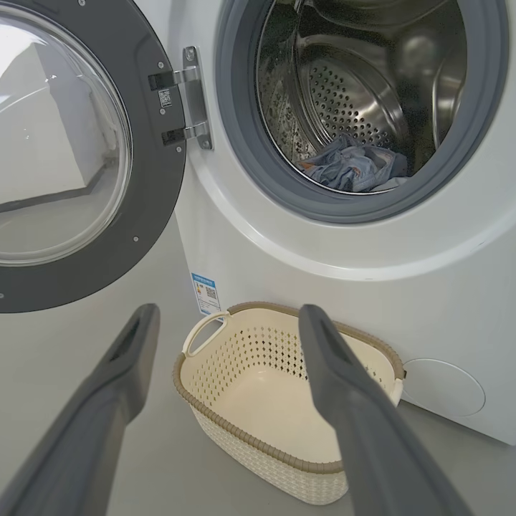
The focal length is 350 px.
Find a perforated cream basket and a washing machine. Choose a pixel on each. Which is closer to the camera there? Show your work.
Perforated cream basket: at (241, 375), depth ≈ 60.6 cm
Washing machine: at (120, 108), depth ≈ 43.6 cm
Comparison: 43.6 < 60.6
Answer: washing machine
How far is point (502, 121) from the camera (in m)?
0.301
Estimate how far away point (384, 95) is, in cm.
63.2
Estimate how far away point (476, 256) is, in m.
0.350
